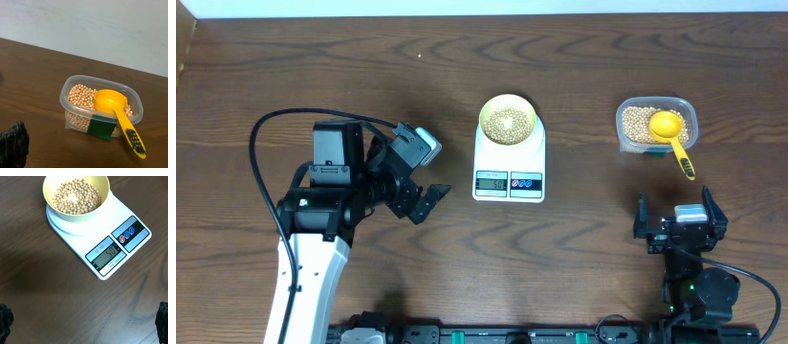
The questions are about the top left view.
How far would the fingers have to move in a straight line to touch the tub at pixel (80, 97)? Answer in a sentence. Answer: The separation between the fingertips and the tub at pixel (80, 97) measures 22.0cm.
